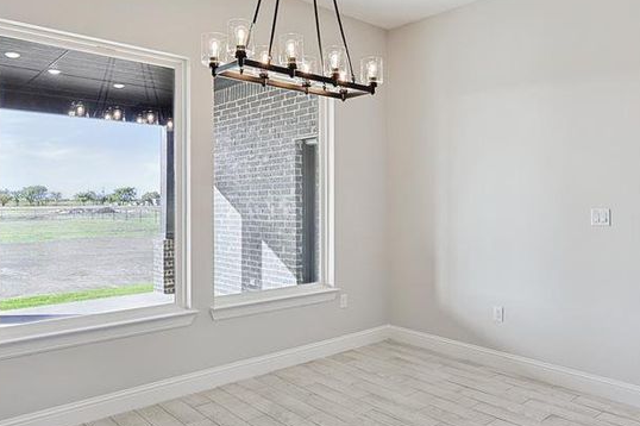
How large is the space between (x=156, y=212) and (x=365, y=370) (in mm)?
1978

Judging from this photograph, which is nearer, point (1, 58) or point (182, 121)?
point (1, 58)

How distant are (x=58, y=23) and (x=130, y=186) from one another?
3.49 ft

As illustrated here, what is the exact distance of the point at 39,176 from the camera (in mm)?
3169

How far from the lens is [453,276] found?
178 inches

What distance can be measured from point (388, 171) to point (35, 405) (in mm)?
3403

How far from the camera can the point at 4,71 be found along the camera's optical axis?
3015 millimetres

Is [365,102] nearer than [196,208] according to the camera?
No

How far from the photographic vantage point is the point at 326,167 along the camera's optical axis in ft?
15.3

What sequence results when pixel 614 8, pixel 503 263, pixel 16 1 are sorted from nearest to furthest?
pixel 16 1 → pixel 614 8 → pixel 503 263

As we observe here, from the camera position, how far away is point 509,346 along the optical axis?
414 centimetres

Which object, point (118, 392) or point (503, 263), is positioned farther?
point (503, 263)

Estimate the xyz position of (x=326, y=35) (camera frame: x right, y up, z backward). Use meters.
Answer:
(0.05, 1.52, -4.51)

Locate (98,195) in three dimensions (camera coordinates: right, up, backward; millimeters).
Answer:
(-1423, 112, -3426)

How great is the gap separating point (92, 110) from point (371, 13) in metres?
2.50

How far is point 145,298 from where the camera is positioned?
3.61 meters

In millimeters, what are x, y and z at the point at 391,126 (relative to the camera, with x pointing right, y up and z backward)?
(685, 824, -5046)

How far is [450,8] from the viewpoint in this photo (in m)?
4.47

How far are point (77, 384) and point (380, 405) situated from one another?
1853 millimetres

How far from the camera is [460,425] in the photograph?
10.2 ft

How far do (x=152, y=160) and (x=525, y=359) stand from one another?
3111 mm

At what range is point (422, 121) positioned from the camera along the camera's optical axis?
15.6 feet

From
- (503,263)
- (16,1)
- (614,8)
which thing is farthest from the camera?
(503,263)
